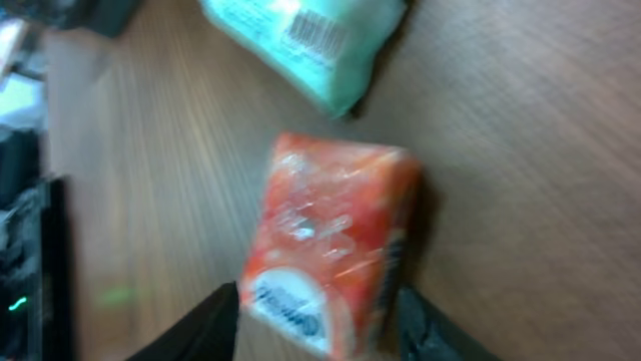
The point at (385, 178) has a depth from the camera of 0.11 m.
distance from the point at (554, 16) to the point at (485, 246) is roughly 0.08 m
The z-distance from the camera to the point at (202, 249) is 0.19 m.
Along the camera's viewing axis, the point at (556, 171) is 0.10 m out.
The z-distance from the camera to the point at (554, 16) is 0.11 m.
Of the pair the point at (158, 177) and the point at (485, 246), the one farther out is the point at (158, 177).
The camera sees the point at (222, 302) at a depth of 0.08 m.
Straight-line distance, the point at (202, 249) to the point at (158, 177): 0.08 m.
